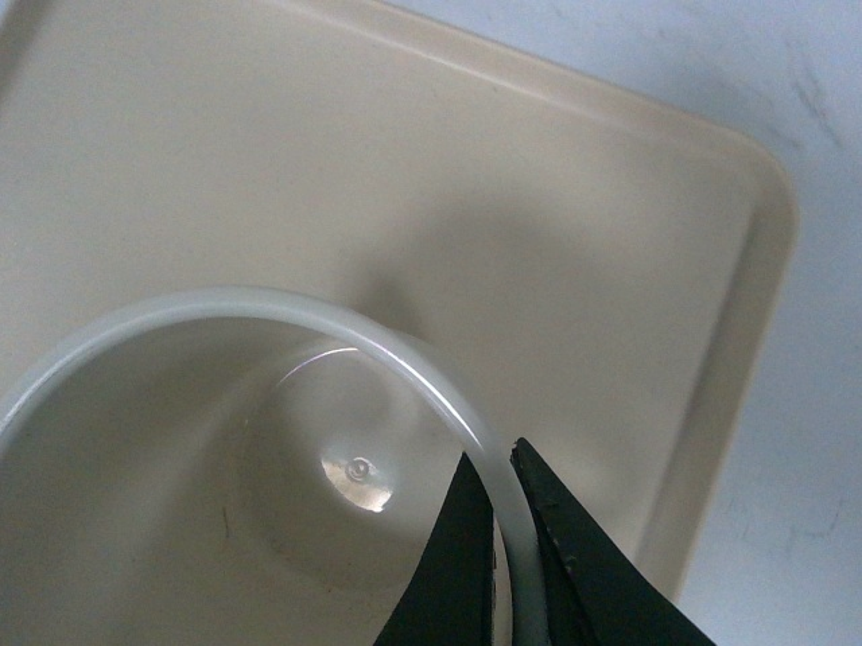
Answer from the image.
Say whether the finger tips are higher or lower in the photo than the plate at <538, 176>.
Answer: lower
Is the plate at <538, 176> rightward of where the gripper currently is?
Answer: yes
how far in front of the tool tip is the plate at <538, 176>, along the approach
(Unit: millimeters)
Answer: 129
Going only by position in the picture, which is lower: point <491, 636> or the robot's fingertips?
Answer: point <491, 636>
